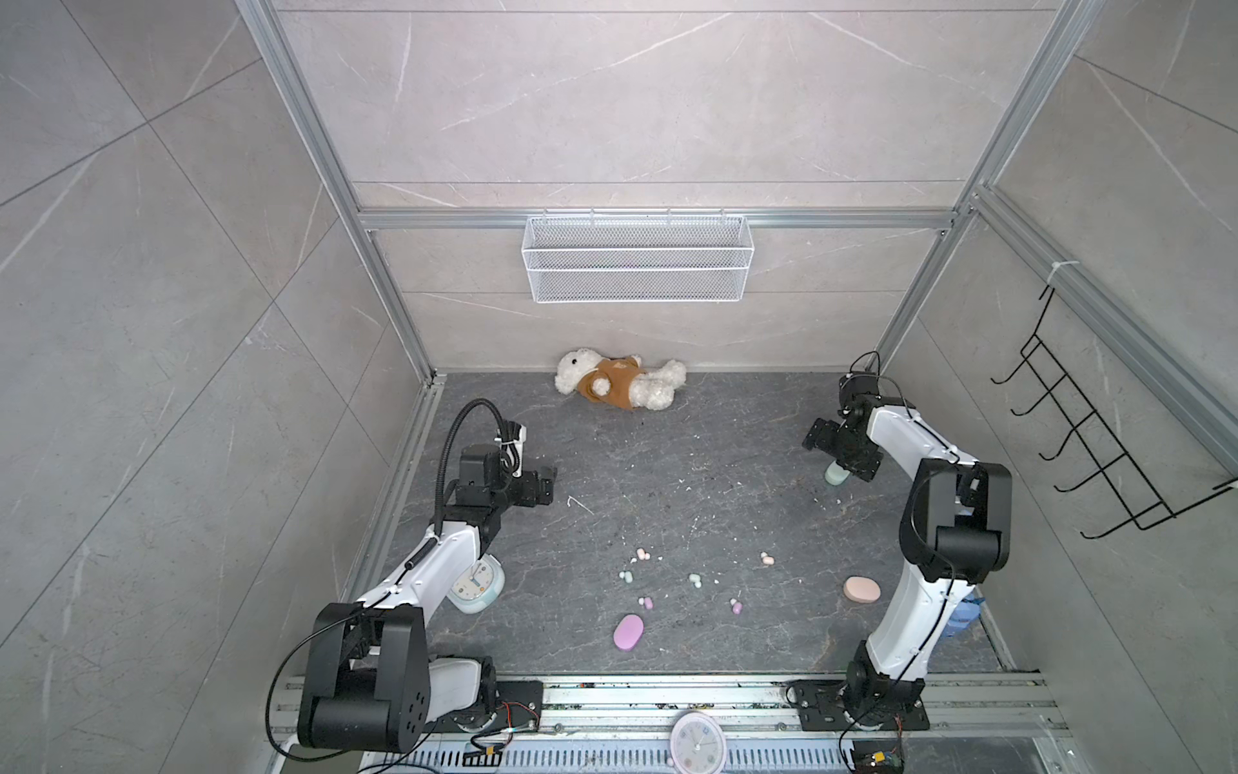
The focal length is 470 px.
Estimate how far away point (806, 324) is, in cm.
116.1
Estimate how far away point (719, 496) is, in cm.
100.0
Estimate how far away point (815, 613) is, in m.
0.849
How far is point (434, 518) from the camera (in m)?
0.629
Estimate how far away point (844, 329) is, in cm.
117.9
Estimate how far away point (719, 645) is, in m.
0.814
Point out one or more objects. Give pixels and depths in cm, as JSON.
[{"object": "purple earbud case", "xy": [629, 630], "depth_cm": 80.8}, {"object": "pink earbud case", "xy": [857, 588], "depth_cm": 85.6}, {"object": "white wire mesh basket", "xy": [588, 265], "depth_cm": 95.8}, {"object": "white teddy bear brown hoodie", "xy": [622, 380], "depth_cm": 109.2}]
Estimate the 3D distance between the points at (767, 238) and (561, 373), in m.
0.556
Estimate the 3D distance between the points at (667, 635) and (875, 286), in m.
0.887
